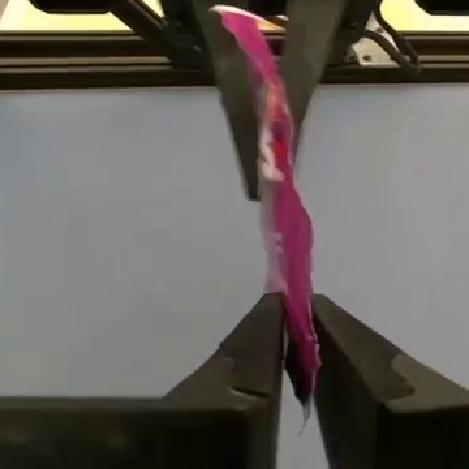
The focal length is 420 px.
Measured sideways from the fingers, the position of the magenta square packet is 0.5 cm left.
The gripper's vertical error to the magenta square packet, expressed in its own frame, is 2.8 cm up.
